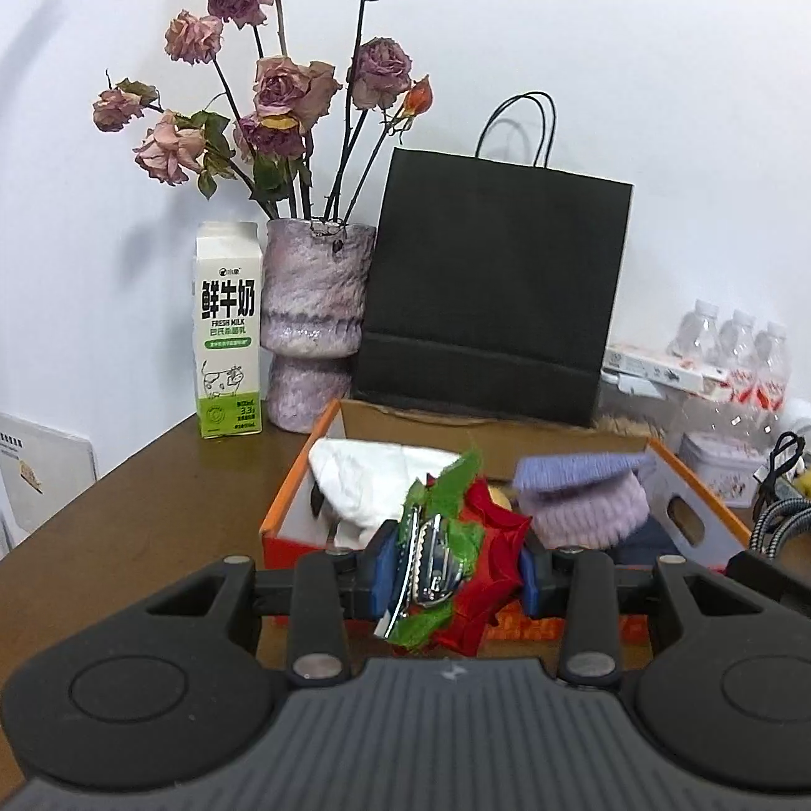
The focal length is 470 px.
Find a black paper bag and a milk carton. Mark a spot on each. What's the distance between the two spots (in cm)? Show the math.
Black paper bag: pixel (497, 263), depth ≈ 45.4 cm
Milk carton: pixel (227, 254), depth ≈ 42.1 cm
Offset in the image plane ≈ 27.9 cm
Depth offset = 45.4 − 42.1 = 3.3 cm
Distance = √(offset in the image plane² + depth offset²) = √(27.9² + 3.3²) = 28.1 cm
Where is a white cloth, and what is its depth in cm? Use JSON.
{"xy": [365, 480], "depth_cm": 31.1}
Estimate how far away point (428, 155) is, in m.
0.429
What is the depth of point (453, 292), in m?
0.466
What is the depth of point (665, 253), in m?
0.538
